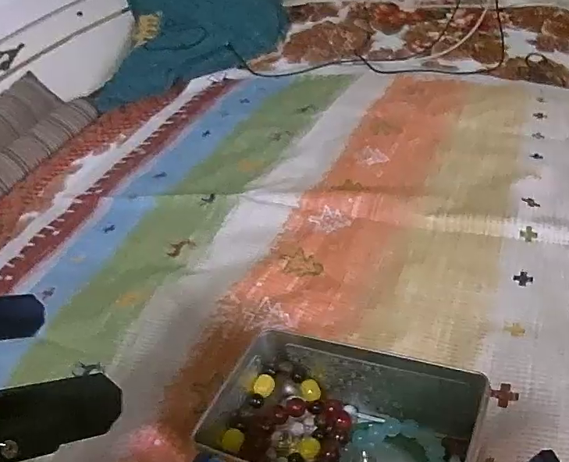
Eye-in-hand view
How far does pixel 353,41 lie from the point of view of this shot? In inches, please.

It's 36.8 in away.

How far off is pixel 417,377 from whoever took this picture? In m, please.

The camera is 0.250 m from pixel 417,377.

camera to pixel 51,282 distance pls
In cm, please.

About 50.1 cm from the camera.

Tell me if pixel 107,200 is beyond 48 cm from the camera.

yep

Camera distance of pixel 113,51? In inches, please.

It's 45.6 in away.

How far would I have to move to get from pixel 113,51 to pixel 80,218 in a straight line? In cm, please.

The distance is about 73.7 cm.

